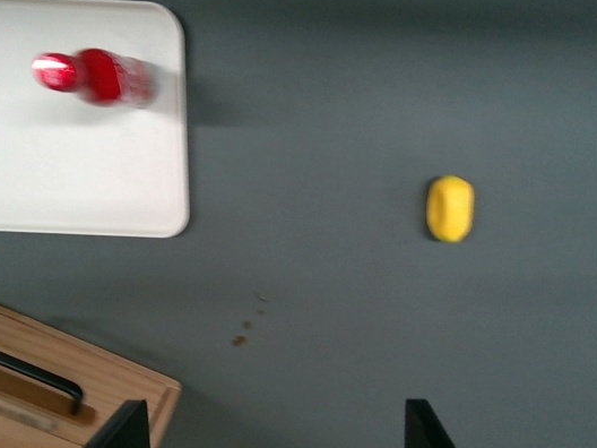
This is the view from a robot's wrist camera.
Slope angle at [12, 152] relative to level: 0°
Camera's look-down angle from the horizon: 76°
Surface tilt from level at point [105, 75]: 56°
